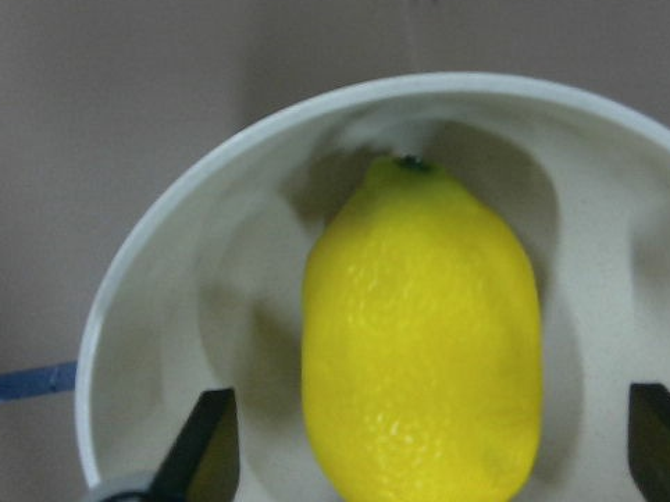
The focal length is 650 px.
the lemon less than 2.1 inches from the end effector fingertips
a) Yes
b) No
a)
